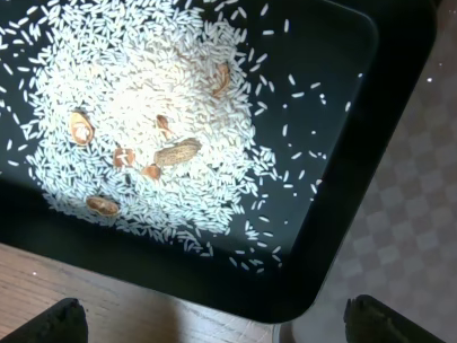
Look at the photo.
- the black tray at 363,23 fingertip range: 18.0 cm
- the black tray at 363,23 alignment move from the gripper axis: right by 8.3 cm / up by 6.5 cm
